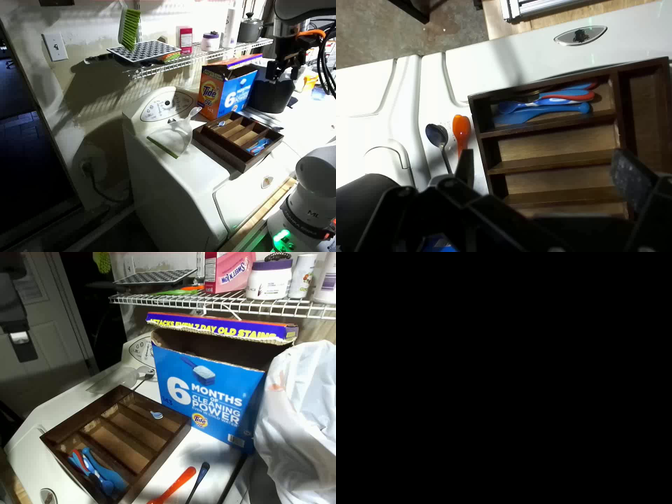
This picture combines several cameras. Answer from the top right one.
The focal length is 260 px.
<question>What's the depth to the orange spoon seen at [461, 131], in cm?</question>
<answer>The camera is 49.4 cm from the orange spoon seen at [461, 131].</answer>
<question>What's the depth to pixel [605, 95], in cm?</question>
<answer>The camera is 43.2 cm from pixel [605, 95].</answer>
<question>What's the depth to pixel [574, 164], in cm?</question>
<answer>The camera is 44.3 cm from pixel [574, 164].</answer>
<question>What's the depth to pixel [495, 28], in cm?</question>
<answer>The camera is 58.0 cm from pixel [495, 28].</answer>
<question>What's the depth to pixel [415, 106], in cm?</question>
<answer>The camera is 53.7 cm from pixel [415, 106].</answer>
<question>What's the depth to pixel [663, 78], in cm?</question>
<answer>The camera is 39.1 cm from pixel [663, 78].</answer>
